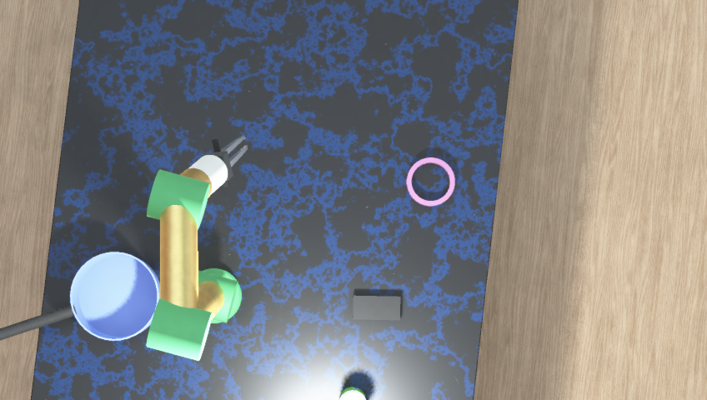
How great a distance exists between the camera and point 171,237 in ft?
11.47

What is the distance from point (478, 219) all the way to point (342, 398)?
0.46 m

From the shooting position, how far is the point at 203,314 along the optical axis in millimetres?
3427

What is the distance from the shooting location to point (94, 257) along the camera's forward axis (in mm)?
4052

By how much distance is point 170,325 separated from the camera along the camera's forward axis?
3407 millimetres

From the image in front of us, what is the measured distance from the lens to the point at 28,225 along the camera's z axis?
477.8cm

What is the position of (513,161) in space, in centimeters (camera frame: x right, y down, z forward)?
(36.2, -8.8, 478.8)

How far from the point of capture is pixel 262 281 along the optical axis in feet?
13.60

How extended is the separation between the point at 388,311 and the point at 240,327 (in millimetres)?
293

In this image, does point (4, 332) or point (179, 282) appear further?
point (4, 332)

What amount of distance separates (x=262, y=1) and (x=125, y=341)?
2.365ft

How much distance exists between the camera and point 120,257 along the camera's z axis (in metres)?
4.14

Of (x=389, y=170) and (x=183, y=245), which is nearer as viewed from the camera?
(x=183, y=245)

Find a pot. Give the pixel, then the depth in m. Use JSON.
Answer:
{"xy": [105, 299], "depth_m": 4.139}

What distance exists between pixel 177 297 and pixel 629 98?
168.0 cm

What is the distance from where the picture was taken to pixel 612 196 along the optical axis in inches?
188.41

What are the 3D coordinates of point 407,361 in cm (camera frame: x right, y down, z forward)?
(10.5, 31.6, 414.0)

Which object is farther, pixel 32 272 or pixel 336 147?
pixel 32 272
